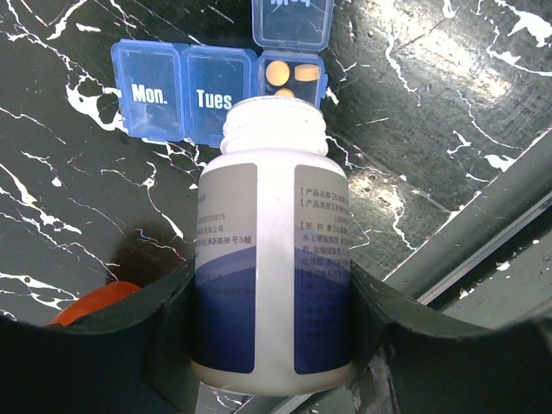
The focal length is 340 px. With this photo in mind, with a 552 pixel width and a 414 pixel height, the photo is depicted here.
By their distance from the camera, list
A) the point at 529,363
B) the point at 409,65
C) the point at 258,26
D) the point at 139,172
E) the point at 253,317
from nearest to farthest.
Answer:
the point at 529,363, the point at 253,317, the point at 258,26, the point at 409,65, the point at 139,172

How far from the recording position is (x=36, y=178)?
0.644 ft

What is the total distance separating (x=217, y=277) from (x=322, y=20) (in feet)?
0.307

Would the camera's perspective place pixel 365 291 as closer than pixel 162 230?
Yes

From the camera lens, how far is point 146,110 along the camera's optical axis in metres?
0.144

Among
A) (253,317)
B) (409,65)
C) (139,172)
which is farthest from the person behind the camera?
(139,172)

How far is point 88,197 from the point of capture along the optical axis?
19.9 cm

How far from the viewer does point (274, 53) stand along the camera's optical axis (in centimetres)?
12.9

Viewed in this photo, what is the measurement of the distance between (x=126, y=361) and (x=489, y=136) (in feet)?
0.569

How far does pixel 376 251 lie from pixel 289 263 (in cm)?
11.8

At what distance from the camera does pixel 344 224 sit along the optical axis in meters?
0.104

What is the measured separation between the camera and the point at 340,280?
9.7cm

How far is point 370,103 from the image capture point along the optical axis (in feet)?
0.503

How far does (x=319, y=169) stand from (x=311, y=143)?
1.0 centimetres

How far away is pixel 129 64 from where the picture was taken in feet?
0.443

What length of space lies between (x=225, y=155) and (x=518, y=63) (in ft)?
0.422

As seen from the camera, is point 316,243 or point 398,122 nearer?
point 316,243

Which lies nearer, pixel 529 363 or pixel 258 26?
pixel 529 363

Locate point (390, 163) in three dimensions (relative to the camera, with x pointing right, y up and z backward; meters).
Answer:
(0.057, 0.021, -0.167)

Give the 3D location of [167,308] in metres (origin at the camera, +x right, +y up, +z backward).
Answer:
(-0.026, -0.024, -0.080)

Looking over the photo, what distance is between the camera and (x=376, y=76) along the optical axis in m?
0.148

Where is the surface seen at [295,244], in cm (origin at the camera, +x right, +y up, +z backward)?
(0.5, -1.0, -9.1)

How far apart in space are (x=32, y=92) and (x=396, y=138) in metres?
0.182
